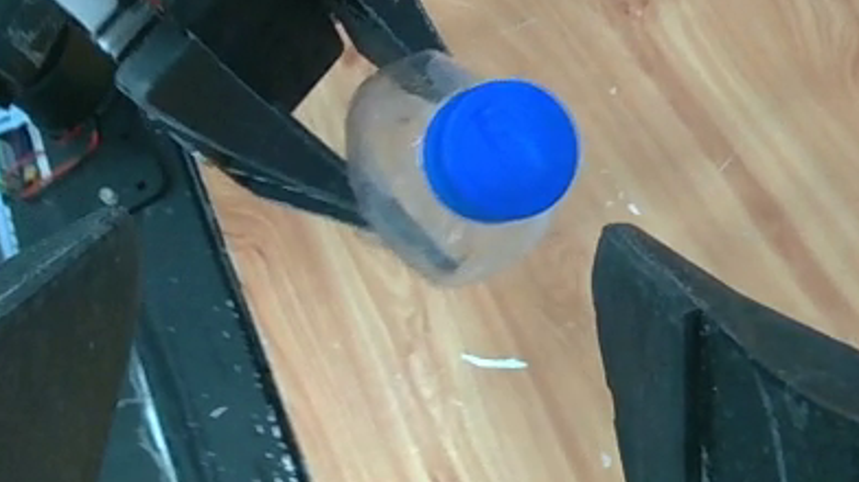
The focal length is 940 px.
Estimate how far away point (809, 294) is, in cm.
44.5
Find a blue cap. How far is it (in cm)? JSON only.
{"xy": [502, 136], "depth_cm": 19.1}
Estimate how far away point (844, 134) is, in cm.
47.2
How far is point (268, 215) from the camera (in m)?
0.549
